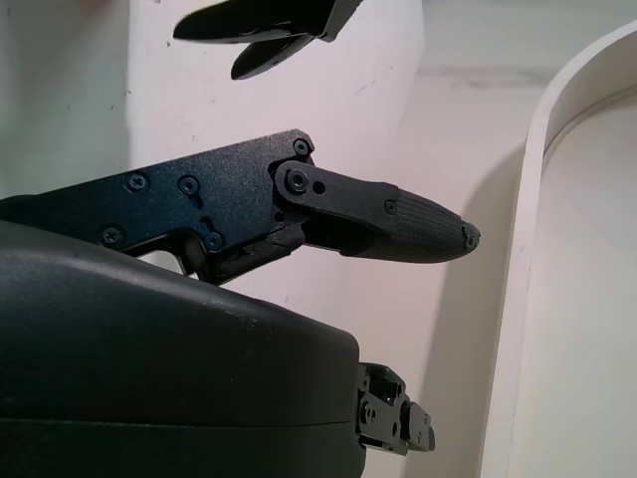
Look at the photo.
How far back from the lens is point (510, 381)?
That's 61.3 cm.

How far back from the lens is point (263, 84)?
That's 37.2 cm.

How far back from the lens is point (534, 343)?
That's 74.9 cm.

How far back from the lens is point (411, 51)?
That's 85.0 cm.

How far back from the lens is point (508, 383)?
That's 61.2 cm.

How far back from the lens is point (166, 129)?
That's 27.5 cm.

